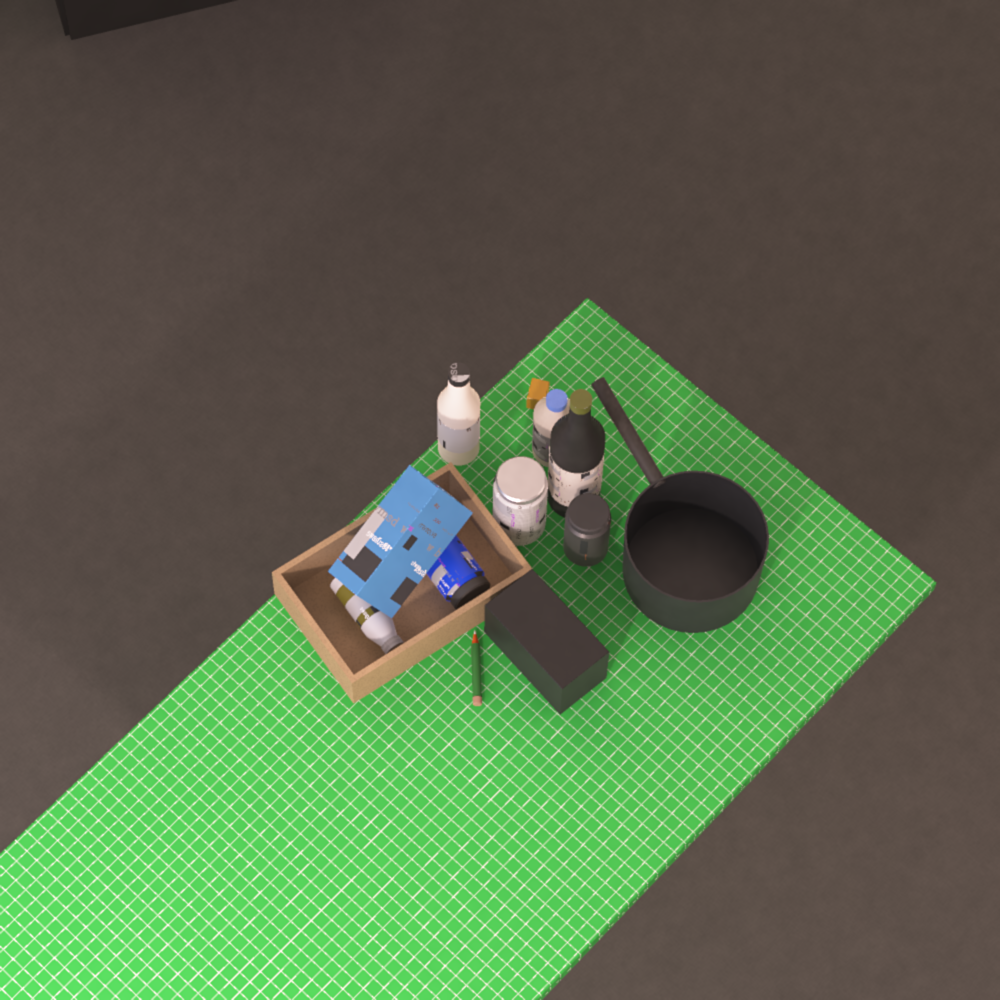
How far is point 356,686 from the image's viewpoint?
4.278 meters

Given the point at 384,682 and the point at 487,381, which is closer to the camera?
the point at 384,682

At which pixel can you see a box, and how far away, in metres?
(400, 542), 4.234 metres

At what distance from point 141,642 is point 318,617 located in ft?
3.430

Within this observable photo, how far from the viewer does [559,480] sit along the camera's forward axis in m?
4.352

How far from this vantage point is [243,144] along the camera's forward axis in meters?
5.781

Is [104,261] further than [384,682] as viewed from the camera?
Yes

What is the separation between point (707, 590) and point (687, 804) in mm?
319

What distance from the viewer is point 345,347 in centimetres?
560.3

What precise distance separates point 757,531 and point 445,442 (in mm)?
458

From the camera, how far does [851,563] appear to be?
442.5 centimetres

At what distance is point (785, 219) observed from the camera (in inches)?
225.48

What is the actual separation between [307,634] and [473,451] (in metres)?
0.363

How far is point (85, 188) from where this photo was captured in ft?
18.820

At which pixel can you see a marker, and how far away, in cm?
[476, 671], 433.4 cm

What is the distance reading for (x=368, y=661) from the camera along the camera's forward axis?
434.9 centimetres

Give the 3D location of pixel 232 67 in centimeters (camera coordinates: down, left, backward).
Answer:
(-80.8, 50.0, -585.2)

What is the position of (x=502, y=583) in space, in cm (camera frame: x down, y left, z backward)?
(11.5, -0.3, -432.3)
